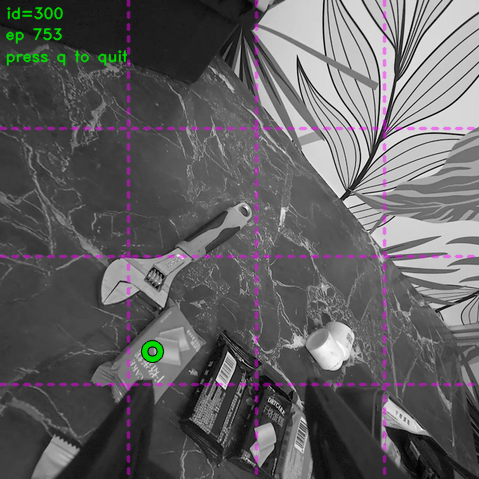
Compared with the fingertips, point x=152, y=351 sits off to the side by 6 centimetres left.
